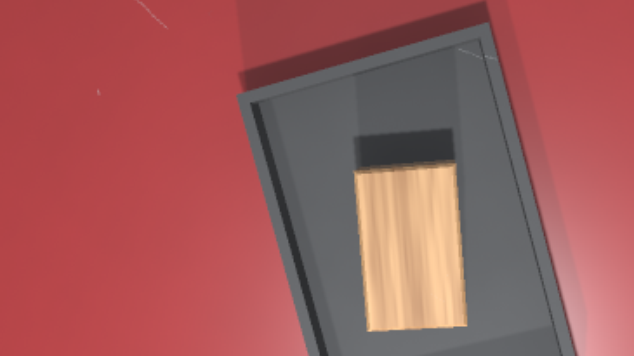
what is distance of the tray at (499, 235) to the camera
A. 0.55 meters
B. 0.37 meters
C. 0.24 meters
B. 0.37 meters

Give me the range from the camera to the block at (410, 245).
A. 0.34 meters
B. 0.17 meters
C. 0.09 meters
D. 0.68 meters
A. 0.34 meters

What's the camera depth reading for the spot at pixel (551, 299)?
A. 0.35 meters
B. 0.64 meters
A. 0.35 meters

